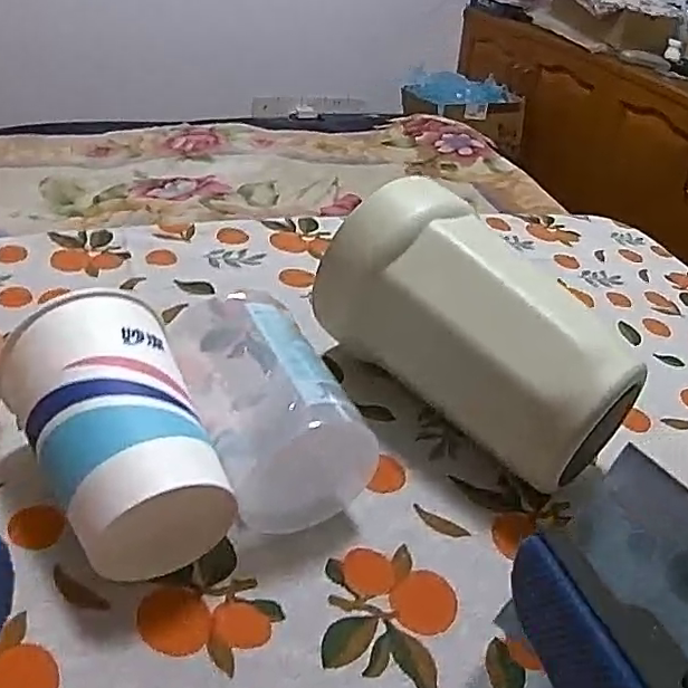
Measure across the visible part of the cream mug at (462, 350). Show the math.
Physical span ≈ 7.6 cm
Edge pixels: (425, 402), (530, 258)
Span in pixels = √((530 − 425)² + (402 − 258)²) = 178 px
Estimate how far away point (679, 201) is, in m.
1.451
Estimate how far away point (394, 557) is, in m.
0.242
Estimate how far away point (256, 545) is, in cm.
24.2
